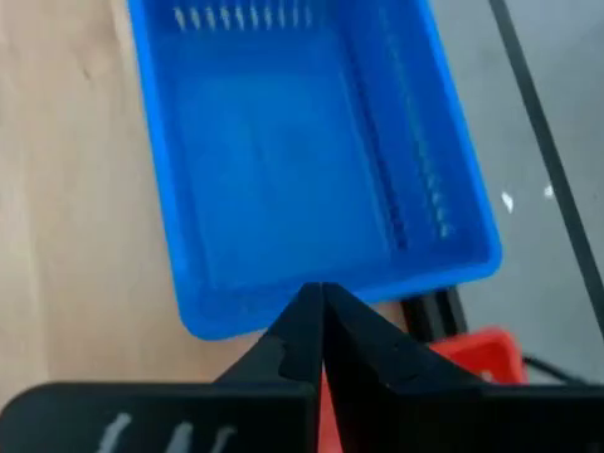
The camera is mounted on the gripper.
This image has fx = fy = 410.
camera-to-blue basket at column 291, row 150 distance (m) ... 0.200
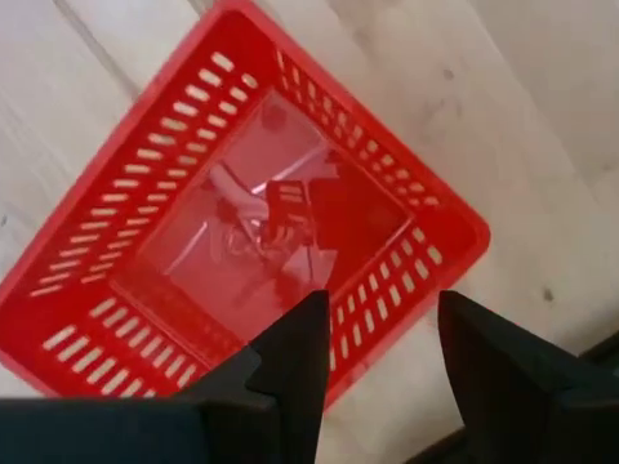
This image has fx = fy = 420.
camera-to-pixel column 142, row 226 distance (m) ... 0.194
